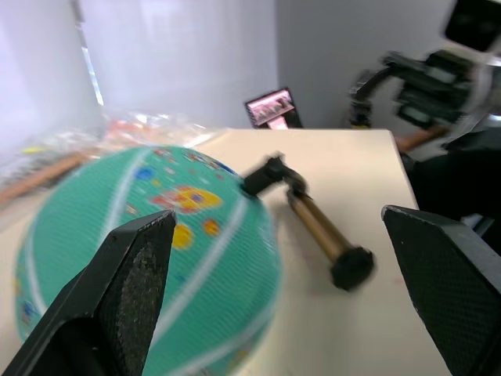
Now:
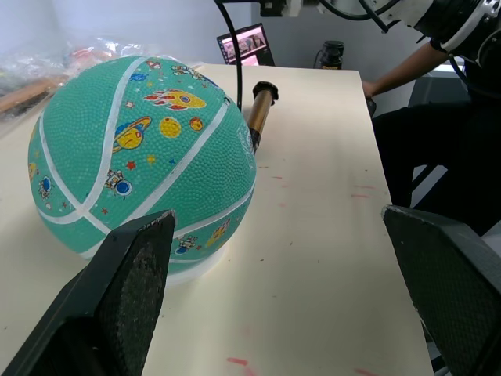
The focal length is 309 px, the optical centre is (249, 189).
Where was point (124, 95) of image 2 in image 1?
[126, 198]
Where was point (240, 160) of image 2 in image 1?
[260, 267]
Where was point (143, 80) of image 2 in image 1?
[149, 178]
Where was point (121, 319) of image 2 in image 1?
on the gripper
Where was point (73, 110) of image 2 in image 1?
[69, 217]
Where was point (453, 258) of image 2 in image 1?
on the gripper
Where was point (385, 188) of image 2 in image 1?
hidden
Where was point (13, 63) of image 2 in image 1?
[54, 139]
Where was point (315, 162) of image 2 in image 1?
[351, 239]
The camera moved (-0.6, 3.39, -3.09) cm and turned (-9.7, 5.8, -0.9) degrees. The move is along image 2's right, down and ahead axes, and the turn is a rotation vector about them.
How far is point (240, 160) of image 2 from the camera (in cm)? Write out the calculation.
Match in image 1: (260, 267)
Lens distortion: small
Corrected for the turn = (260, 267) rotated by (9.7, -5.8, 0.9) degrees = (228, 213)
Parallax in y = 213 - 160 = 53 px
Pixels from centre = 213 - 189 = 24 px
Depth = (focal length * move down - pixels from centre * move ahead) / parallax = (309 * 3.39 - 24 * (-3.09)) / 53 = (1047.51 - (-74.16)) / 53 = 1121.67 / 53 = 21.2 cm
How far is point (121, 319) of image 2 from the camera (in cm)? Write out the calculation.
Match in image 1: it moves with the camera, so can't triangulate
Depth by eye ≈ 6.2 cm
